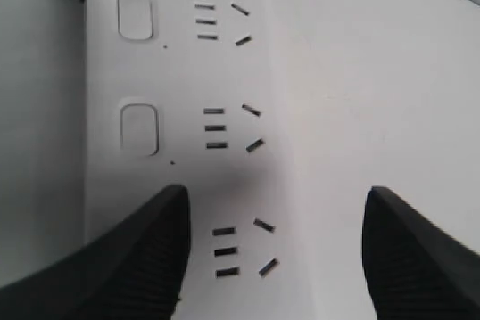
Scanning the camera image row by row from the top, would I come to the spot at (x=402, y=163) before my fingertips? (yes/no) yes
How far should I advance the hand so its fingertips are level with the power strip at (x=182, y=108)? 46 mm
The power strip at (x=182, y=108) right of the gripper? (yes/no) no
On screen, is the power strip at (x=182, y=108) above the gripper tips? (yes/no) yes
